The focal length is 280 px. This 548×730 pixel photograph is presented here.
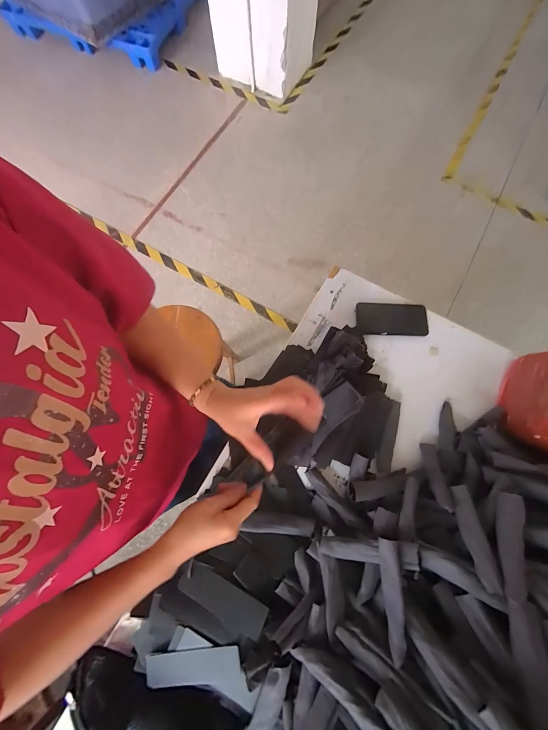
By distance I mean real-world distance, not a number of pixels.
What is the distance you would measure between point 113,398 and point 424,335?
645 mm

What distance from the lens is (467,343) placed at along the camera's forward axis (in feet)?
2.116

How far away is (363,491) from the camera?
20.89 inches

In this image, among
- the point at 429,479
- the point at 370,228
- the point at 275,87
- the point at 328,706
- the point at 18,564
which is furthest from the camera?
the point at 275,87

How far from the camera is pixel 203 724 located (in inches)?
17.98

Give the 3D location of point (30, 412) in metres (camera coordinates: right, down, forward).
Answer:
(-0.175, 0.034, 0.203)

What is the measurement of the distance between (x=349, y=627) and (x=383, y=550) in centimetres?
12.6

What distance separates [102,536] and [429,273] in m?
2.273

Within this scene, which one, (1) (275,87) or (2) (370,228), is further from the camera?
(1) (275,87)

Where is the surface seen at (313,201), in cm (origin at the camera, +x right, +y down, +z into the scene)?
(25.1, -104.3, 179.5)

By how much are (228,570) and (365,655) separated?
0.234m

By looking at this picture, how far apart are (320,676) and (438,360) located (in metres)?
0.600

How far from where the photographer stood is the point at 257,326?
1520mm

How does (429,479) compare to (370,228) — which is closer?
(429,479)

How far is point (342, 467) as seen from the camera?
0.591m

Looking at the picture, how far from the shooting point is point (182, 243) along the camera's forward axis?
1.653m

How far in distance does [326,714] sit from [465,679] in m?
0.189

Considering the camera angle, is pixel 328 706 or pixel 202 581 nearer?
pixel 328 706

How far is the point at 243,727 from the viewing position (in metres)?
0.451

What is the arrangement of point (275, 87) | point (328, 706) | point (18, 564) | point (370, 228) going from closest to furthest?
1. point (18, 564)
2. point (328, 706)
3. point (370, 228)
4. point (275, 87)

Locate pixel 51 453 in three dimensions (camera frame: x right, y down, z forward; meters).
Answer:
(-0.172, 0.069, 0.218)

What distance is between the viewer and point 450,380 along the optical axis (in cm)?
63.7

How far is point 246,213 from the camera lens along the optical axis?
178.8cm
